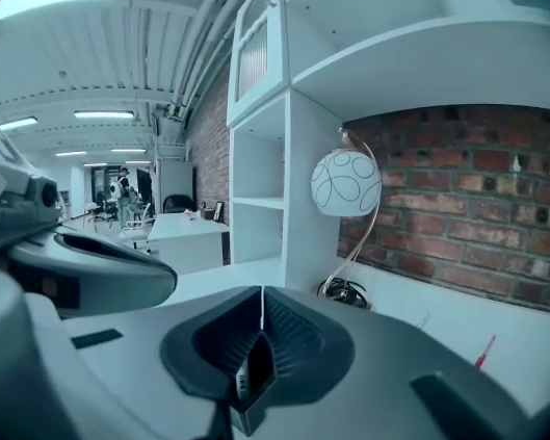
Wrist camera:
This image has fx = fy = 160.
Is it more than 800 millimetres from the camera to the spot at pixel (x=400, y=211)? Return a boolean.

false

depth of the spot at pixel (x=307, y=160)
[mm]

approx. 324 millimetres

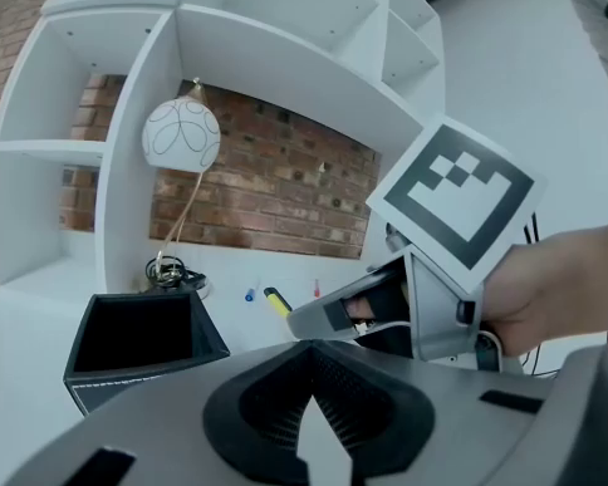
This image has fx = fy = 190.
Is it more than 400 millimetres from the camera to the spot at pixel (x=339, y=260)? Return a boolean.

true

depth of the spot at pixel (x=476, y=197)
[mm]

approx. 76 millimetres

